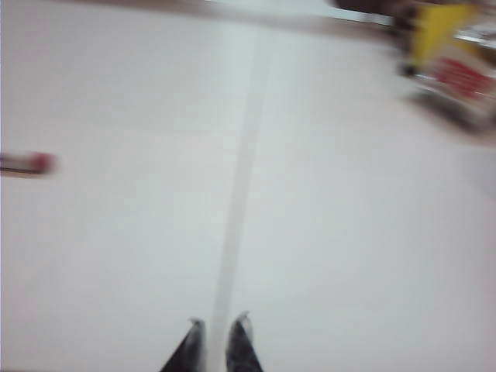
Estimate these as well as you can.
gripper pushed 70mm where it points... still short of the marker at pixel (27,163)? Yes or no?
Yes.
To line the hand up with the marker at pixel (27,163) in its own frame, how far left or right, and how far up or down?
Left: 170mm / down: 48mm.
